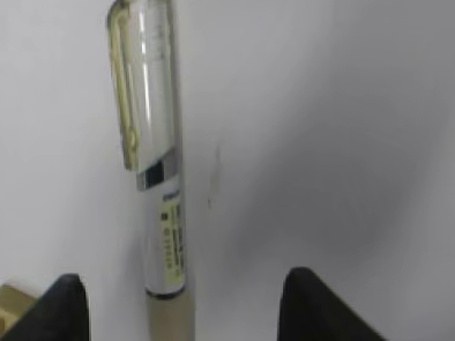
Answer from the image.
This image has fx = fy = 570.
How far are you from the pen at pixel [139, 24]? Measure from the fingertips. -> 68 mm from the fingertips.
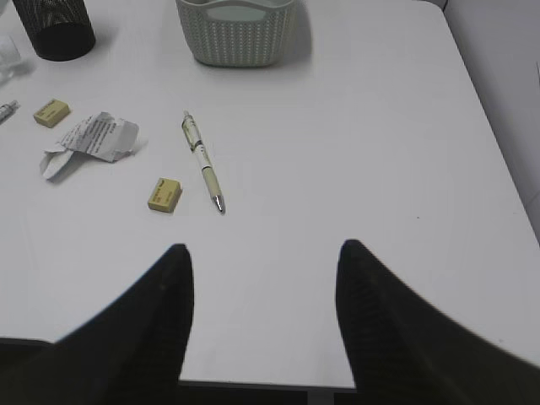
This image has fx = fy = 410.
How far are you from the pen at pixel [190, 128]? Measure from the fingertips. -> 364 mm from the fingertips.
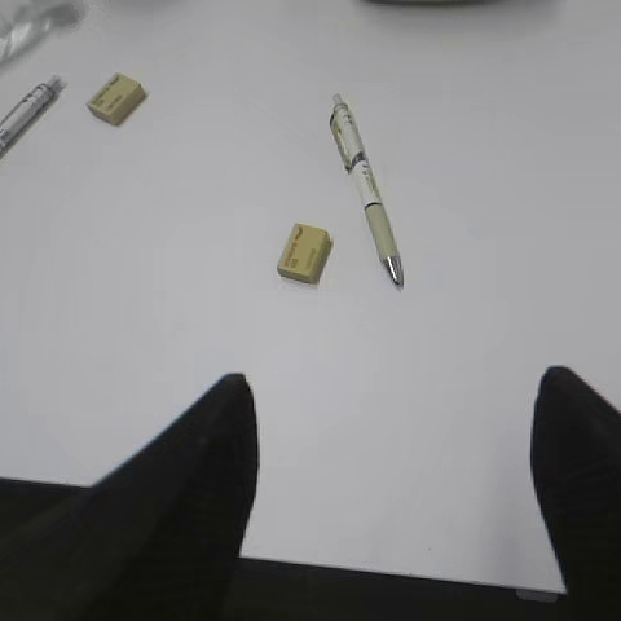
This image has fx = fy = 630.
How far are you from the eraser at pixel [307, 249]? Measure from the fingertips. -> 259 mm from the fingertips.
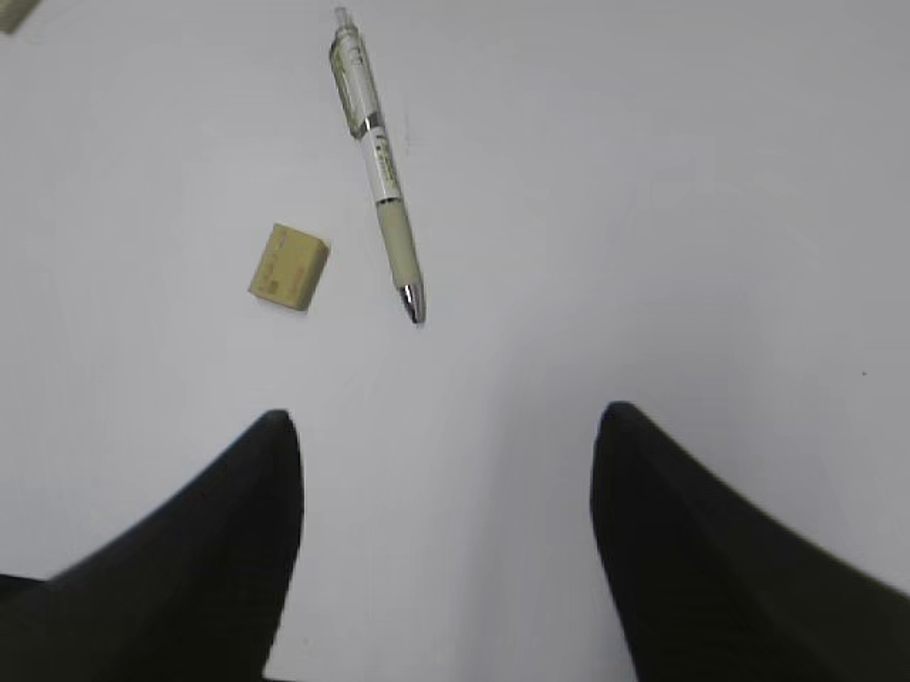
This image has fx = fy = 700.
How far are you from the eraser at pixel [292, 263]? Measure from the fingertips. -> 187 mm from the fingertips.
